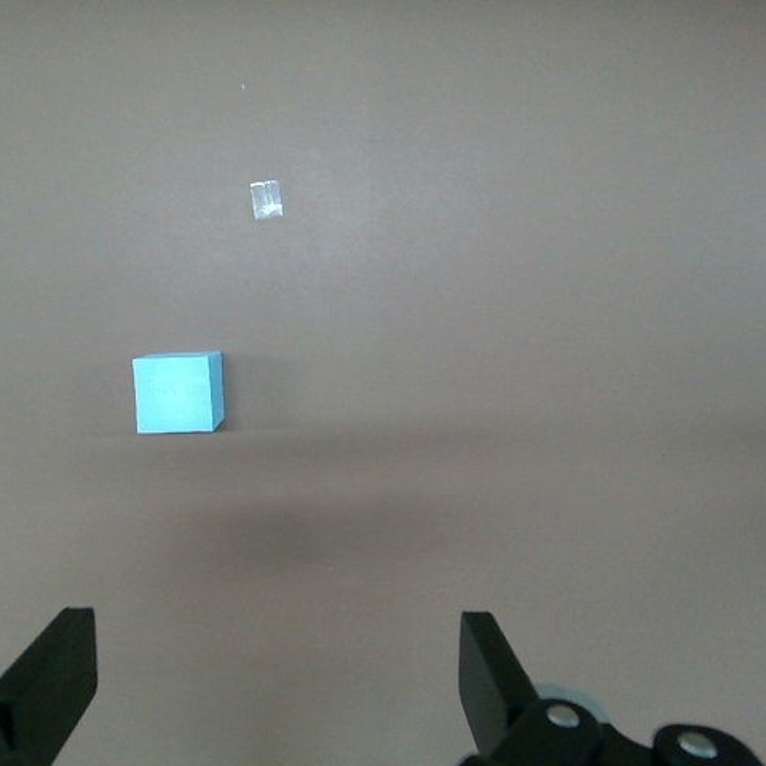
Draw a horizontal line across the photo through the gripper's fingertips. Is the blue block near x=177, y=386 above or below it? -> Above
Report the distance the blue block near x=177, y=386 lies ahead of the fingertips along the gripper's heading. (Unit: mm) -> 321mm
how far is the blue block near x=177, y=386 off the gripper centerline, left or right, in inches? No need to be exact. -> Left by 4in
